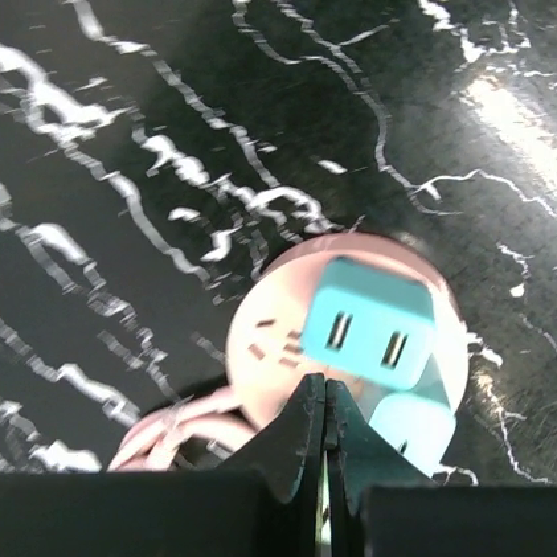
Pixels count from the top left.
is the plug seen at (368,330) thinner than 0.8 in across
no

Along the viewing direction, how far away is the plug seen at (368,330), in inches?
6.2 in

